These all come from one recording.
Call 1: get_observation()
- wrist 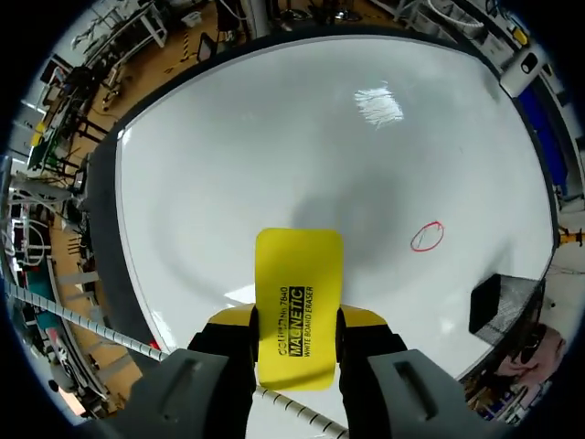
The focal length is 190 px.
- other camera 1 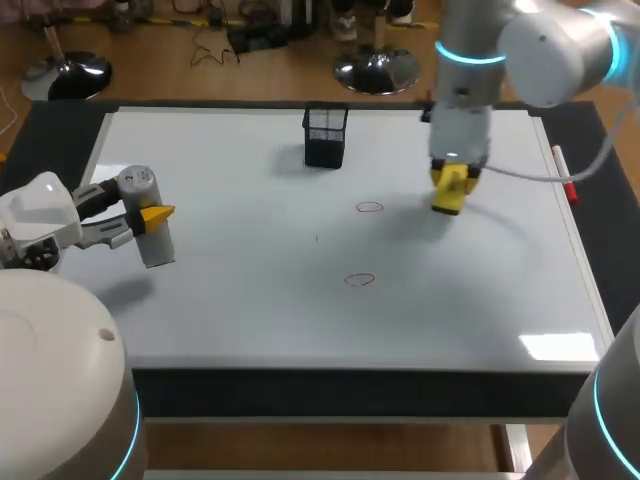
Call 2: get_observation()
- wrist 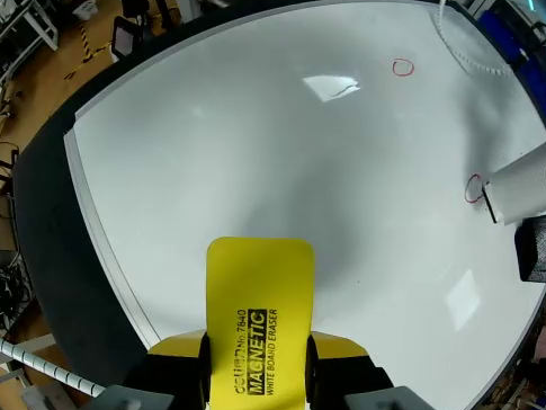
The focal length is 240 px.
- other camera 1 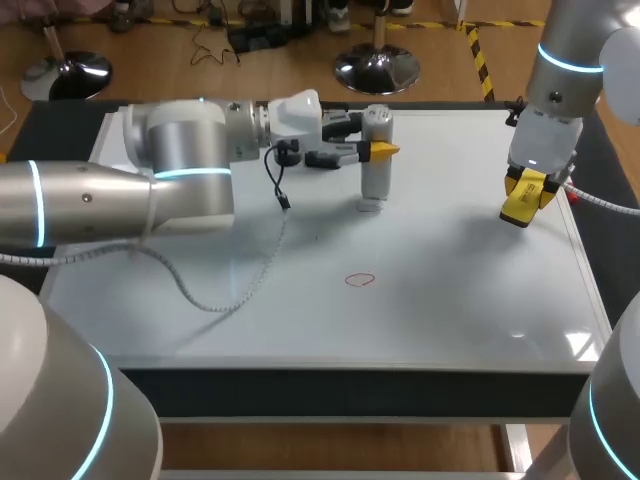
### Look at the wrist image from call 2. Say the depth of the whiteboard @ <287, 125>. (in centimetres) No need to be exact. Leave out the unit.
19

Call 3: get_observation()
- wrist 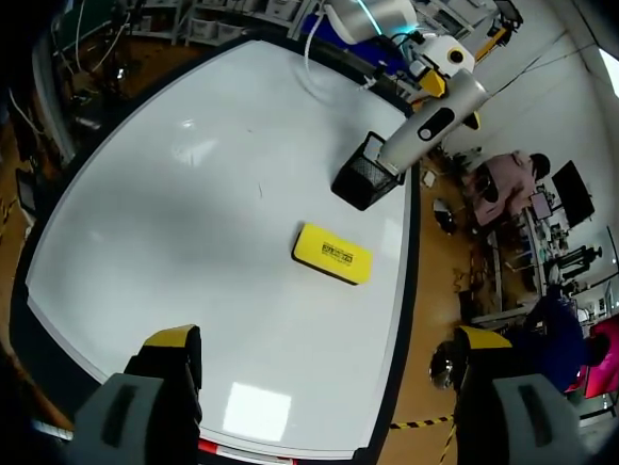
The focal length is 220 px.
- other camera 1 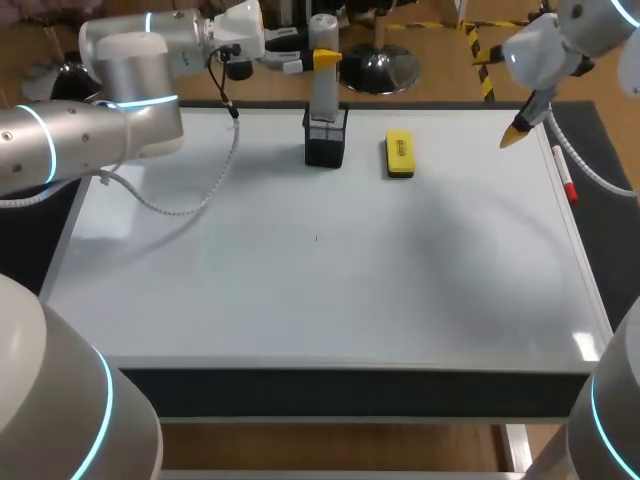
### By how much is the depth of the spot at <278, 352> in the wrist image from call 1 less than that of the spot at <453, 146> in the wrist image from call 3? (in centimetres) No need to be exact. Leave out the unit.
218

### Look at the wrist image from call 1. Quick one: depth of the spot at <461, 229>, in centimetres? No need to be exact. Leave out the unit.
16

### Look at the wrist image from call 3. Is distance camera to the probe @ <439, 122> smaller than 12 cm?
no

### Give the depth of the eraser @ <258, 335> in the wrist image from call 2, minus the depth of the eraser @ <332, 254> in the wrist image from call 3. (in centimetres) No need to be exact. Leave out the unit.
-21

